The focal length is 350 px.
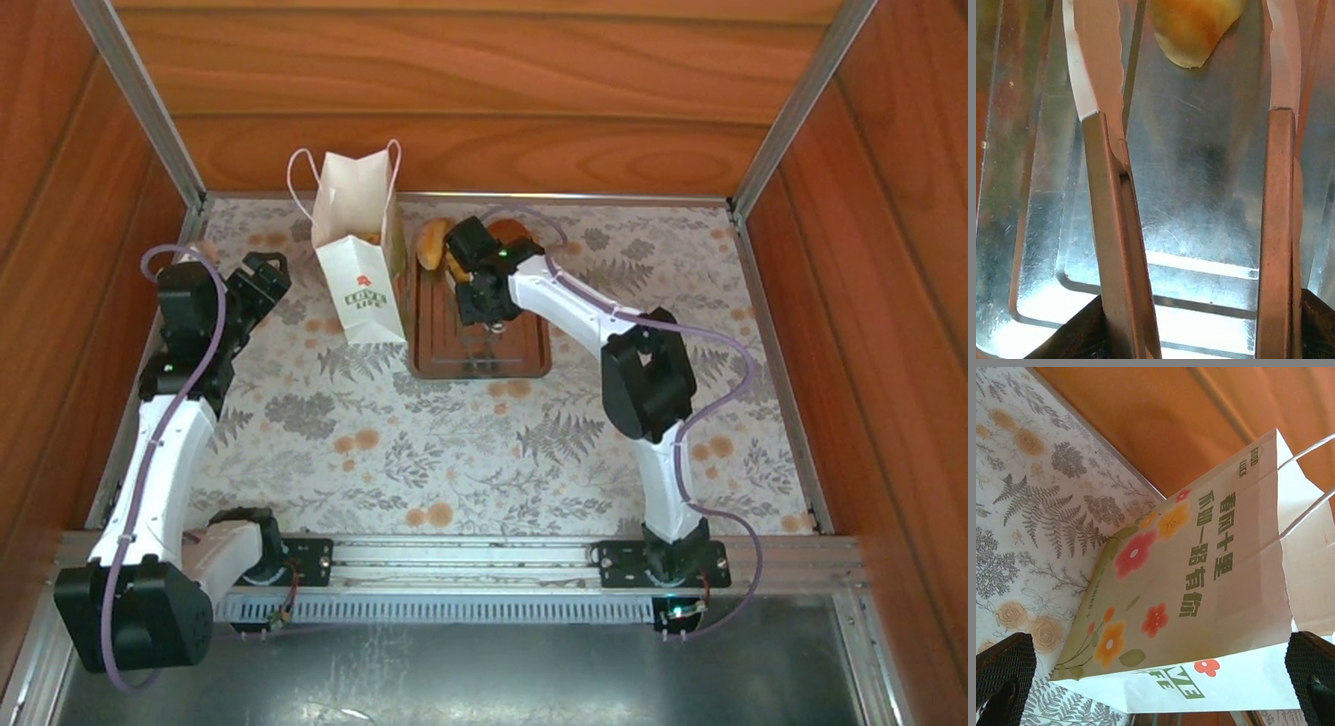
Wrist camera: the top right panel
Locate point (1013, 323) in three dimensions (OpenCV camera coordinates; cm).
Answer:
(-7.3, 7.5, 18.6)

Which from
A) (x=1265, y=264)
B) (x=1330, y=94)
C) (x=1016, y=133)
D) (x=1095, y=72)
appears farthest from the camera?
(x=1016, y=133)

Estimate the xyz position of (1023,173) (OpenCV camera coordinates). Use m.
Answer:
(-0.065, -0.003, 0.182)

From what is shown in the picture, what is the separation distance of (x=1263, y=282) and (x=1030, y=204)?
0.451 feet

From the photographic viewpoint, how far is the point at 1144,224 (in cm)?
17.5

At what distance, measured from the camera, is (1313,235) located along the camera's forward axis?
164 mm

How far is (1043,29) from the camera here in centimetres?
17.7

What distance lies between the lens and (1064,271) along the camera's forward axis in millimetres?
181

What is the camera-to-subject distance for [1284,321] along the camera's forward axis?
0.07 metres

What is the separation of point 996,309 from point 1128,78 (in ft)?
0.45

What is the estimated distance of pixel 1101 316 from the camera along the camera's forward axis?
79mm

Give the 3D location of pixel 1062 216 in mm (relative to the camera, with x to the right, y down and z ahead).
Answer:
(-46, 19, 180)

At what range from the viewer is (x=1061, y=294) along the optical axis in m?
0.18

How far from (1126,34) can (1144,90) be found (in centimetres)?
2.8

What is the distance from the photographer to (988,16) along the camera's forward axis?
7.05 inches

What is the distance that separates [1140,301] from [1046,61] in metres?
0.14

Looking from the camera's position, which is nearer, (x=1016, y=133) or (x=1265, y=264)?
(x=1265, y=264)

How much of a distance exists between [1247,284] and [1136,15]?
0.14 meters

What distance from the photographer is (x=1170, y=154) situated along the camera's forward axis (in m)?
0.17

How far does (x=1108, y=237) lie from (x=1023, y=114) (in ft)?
0.39

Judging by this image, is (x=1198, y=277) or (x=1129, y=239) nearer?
(x=1129, y=239)

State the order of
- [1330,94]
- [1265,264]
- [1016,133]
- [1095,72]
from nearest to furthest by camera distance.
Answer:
1. [1265,264]
2. [1095,72]
3. [1330,94]
4. [1016,133]

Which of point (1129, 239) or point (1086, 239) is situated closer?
point (1129, 239)
